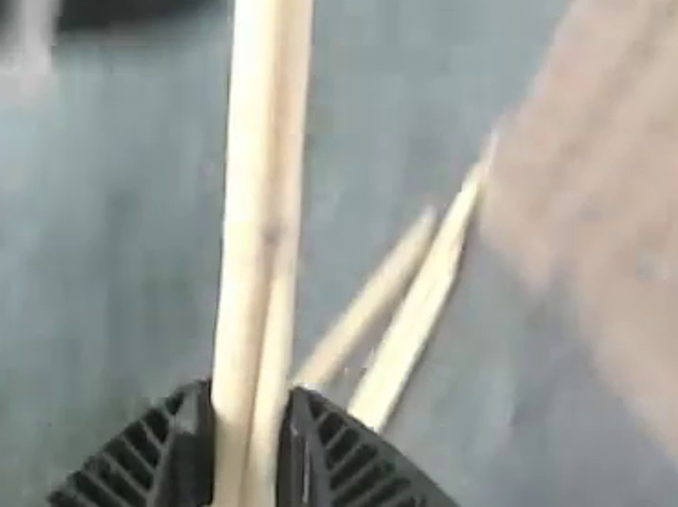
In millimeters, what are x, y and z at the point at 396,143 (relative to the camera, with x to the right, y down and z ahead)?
(22, -43, 330)

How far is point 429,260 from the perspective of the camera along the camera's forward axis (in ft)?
0.96

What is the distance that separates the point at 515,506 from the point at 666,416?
0.06 m

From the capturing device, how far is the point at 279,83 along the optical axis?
11.1 cm

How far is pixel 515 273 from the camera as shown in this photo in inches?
11.44

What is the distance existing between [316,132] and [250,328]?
0.707 feet

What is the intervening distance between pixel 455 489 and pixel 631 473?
5.6 cm

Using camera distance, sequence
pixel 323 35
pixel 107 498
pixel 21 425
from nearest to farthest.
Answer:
pixel 107 498
pixel 21 425
pixel 323 35

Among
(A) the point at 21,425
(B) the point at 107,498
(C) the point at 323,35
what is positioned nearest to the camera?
(B) the point at 107,498

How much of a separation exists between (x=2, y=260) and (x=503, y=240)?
0.570 ft

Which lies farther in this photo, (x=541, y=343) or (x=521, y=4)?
(x=521, y=4)

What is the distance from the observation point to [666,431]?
275mm

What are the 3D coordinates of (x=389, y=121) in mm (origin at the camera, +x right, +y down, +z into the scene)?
(20, -52, 335)

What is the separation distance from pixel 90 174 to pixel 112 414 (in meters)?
0.09

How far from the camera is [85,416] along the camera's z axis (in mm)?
262

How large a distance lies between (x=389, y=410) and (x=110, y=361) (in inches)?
3.65

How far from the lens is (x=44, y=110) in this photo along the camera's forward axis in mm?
308

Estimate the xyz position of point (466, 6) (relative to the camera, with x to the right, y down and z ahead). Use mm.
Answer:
(54, -105, 361)

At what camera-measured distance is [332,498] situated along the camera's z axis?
0.346 feet

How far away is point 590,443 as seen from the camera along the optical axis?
0.889 feet

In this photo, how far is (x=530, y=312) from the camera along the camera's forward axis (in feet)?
0.93

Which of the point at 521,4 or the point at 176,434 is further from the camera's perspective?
the point at 521,4
